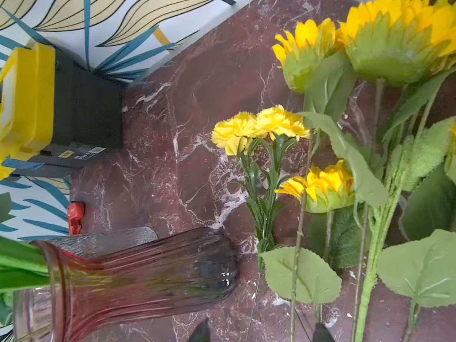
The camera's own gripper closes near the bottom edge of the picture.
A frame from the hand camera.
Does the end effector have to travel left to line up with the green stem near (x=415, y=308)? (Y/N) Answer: N
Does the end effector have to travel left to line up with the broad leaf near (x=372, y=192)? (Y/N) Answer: N
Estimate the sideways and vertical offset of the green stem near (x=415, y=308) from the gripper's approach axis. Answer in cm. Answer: You'd move 14.7 cm right and 11.3 cm down.
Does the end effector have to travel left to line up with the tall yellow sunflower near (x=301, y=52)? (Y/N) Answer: N
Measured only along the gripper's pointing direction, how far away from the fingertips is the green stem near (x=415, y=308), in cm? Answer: Approx. 10.8 cm.
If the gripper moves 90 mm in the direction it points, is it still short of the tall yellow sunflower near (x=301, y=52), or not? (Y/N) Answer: Y
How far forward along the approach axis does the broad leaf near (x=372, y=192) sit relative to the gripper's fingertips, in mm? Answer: 131 mm ahead.
